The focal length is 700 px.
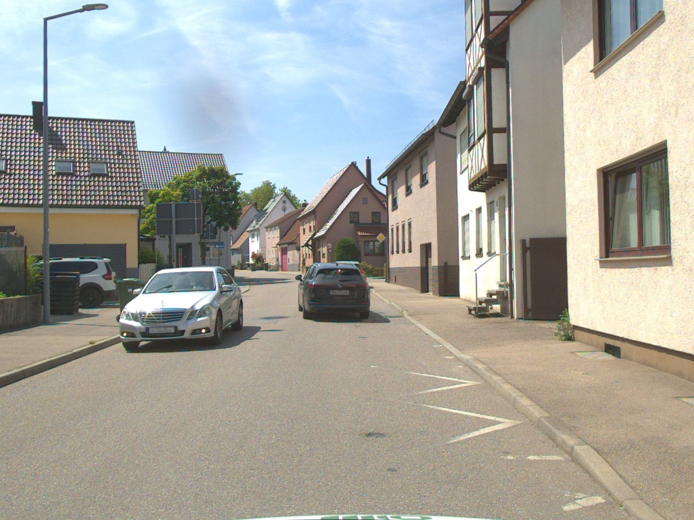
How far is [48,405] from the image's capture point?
8146 mm

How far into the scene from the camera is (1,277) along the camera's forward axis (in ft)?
57.1

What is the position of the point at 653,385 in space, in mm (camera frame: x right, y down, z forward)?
(3381, 1315, 7761)

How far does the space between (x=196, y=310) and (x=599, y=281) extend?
7.21 metres

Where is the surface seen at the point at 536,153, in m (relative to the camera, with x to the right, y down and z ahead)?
(4.53, -2.44, 16.79)

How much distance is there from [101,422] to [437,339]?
26.4ft

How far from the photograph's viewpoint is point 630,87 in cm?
948

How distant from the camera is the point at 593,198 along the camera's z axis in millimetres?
11102

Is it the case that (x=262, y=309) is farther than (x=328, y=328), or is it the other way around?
(x=262, y=309)

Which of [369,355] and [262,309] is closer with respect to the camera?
[369,355]

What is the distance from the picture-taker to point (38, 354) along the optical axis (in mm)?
12087

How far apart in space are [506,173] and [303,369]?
365 inches

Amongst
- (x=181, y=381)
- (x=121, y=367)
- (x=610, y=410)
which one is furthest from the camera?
(x=121, y=367)

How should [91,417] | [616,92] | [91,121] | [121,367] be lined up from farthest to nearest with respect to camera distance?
1. [91,121]
2. [121,367]
3. [616,92]
4. [91,417]

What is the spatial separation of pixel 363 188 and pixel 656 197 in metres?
56.8

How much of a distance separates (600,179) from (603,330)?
2.21m

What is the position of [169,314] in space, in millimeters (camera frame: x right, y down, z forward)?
(-3322, 975, 13109)

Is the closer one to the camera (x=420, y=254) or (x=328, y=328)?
(x=328, y=328)

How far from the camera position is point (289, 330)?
1576cm

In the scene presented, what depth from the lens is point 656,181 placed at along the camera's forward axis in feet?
31.7

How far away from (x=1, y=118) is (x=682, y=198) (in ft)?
113

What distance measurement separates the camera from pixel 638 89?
30.2 feet

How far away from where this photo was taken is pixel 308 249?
7620cm
